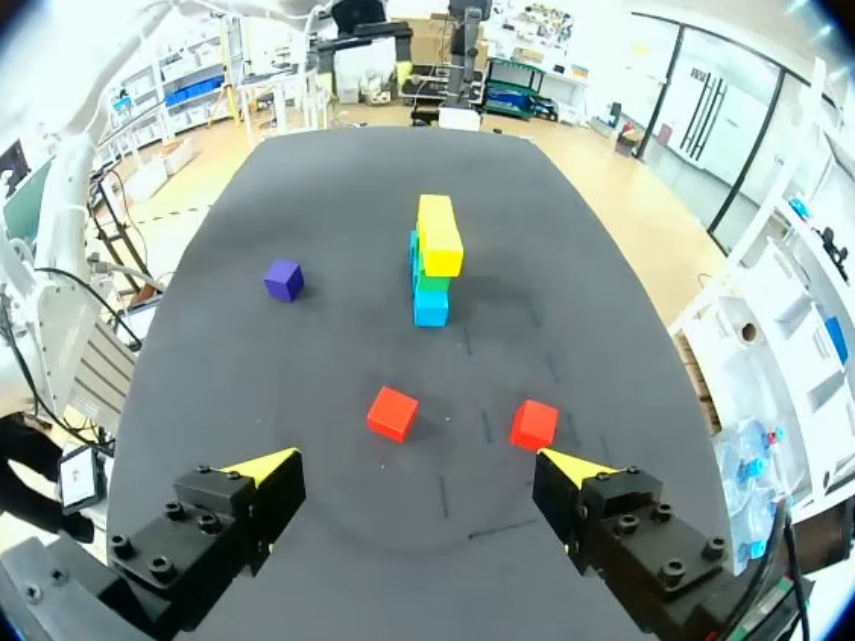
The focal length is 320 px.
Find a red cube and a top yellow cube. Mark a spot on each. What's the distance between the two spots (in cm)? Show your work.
Red cube: pixel (392, 413), depth ≈ 23.7 cm
Top yellow cube: pixel (442, 249), depth ≈ 25.6 cm
Offset in the image plane ≈ 13.5 cm
Depth offset = 25.6 − 23.7 = 1.9 cm
Straight-line distance = √(offset in the image plane² + depth offset²) = √(13.5² + 1.9²) = 13.6 cm
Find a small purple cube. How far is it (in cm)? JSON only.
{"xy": [284, 280], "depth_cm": 30.1}
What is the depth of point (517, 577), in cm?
19.6
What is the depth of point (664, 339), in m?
0.35
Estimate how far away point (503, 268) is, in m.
0.38
